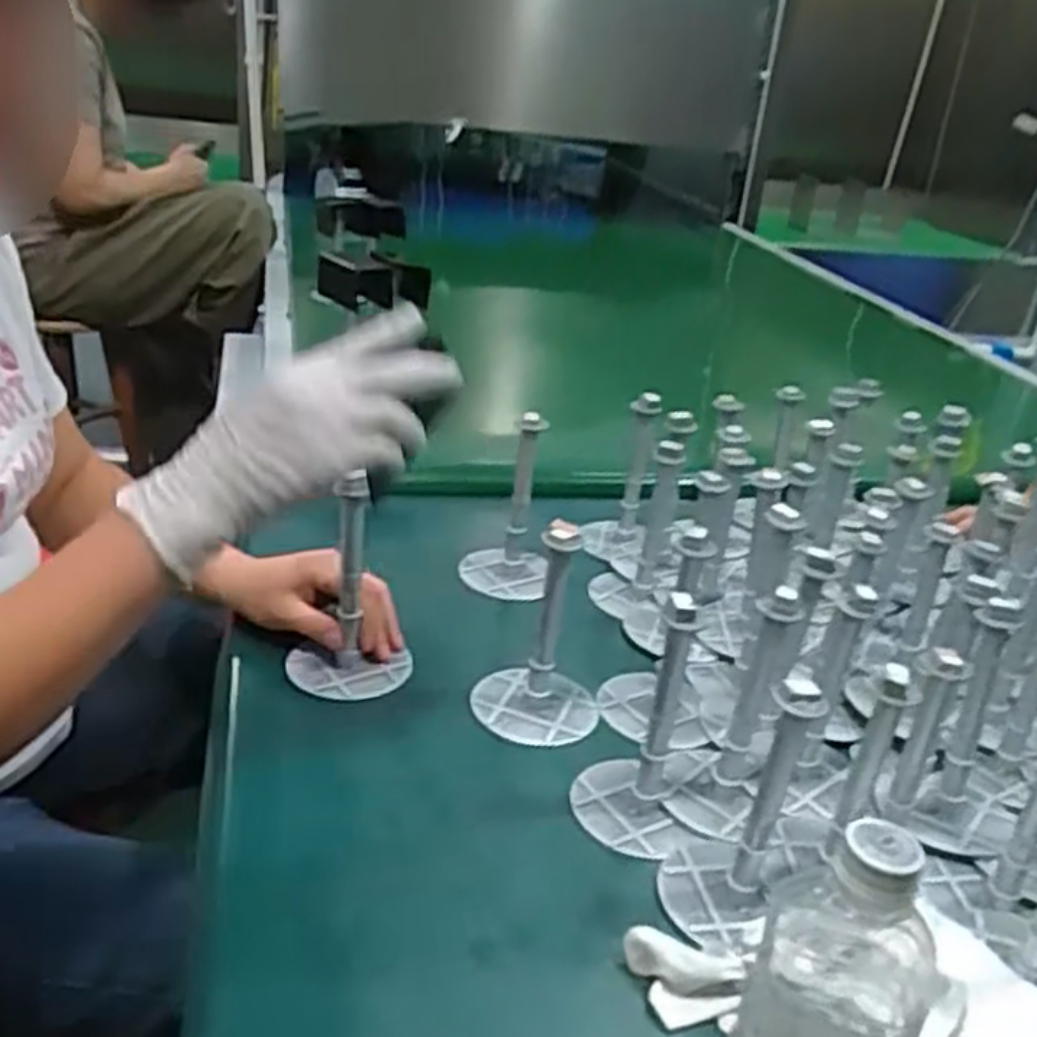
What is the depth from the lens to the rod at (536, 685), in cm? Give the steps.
Edge pixels: (553, 521), (576, 742)
Actual span across the view ≈ 15.9 cm
Apparent span = √((576 − 553)² + (742 − 521)²) = 222 px
Focal length ≈ 1040 px
Distance from the camera = focal length × actual span ÷ apparent span = 1040 × 15.9 ÷ 222 = 74.5 cm
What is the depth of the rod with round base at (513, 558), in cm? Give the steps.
Edge pixels: (524, 413), (521, 601)
Actual span across the view ≈ 16.9 cm
Apparent span = √((524 − 521)² + (601 − 413)²) = 188 px
Distance from the camera = focal length × actual span ÷ apparent span = 1040 × 16.9 ÷ 188 = 93.5 cm
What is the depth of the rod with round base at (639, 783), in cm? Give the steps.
Edge pixels: (672, 593), (657, 860)
Actual span across the view ≈ 16.9 cm
Apparent span = √((672 − 657)² + (860 − 593)²) = 267 px
Distance from the camera = focal length × actual span ÷ apparent span = 1040 × 16.9 ÷ 267 = 65.8 cm
